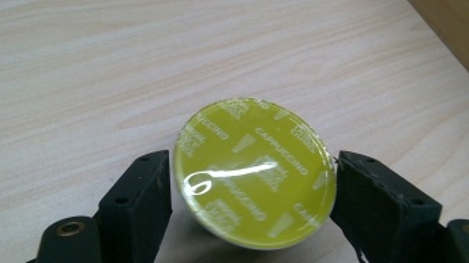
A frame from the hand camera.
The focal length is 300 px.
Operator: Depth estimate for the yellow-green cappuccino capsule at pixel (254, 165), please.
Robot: Close to 8.2 cm.
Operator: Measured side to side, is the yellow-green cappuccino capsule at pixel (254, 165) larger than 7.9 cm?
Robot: no
